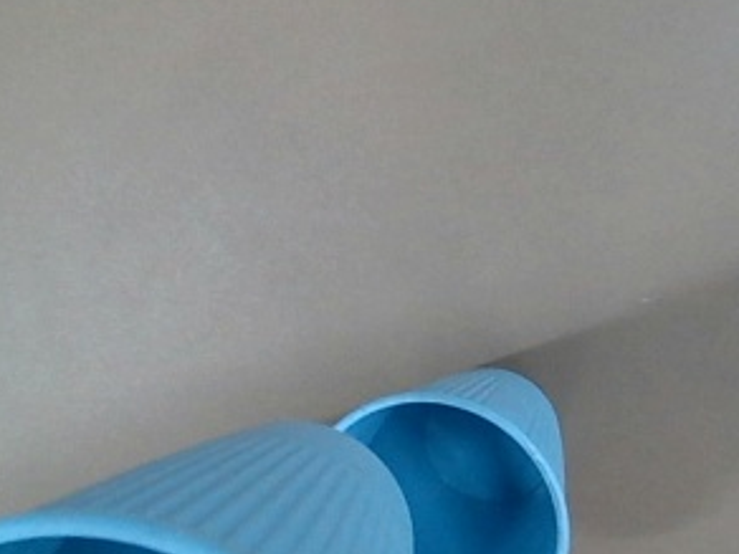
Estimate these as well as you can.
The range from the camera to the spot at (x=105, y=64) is 41.4 cm.
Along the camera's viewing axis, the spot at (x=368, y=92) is 38.3 cm out.
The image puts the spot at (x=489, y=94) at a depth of 37.0 cm.
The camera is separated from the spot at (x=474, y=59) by 37.0 cm.
